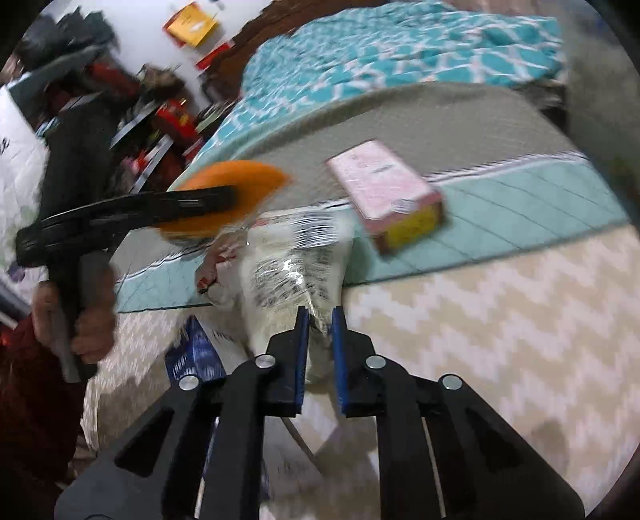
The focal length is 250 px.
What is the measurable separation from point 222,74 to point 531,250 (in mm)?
2295

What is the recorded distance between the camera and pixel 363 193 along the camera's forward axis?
0.572 ft

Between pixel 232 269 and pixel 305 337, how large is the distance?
0.313 ft

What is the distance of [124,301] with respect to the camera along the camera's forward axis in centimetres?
33.2

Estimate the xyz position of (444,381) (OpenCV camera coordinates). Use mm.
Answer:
(40, 39, 64)

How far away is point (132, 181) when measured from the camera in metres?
1.179

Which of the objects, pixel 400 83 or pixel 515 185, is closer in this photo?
pixel 515 185

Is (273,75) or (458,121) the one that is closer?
(458,121)

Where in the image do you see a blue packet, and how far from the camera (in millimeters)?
(196, 356), 117 millimeters

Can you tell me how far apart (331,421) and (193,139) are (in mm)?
2116

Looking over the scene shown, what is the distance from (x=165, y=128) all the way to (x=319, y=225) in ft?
6.879

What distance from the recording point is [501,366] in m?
0.091

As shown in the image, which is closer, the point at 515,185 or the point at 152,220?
the point at 152,220

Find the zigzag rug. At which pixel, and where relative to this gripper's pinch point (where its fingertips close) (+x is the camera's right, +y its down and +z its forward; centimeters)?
(500, 320), offset (9.6, -0.3, -2.5)

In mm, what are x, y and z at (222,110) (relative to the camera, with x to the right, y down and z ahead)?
(-754, -1138, 1565)

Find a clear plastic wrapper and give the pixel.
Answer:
(292, 264)

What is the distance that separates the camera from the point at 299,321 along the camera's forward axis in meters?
0.106

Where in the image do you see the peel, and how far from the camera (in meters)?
(240,180), 0.163 meters

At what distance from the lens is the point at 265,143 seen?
1.274 ft

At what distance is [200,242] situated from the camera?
0.298 metres

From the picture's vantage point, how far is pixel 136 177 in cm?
121.8
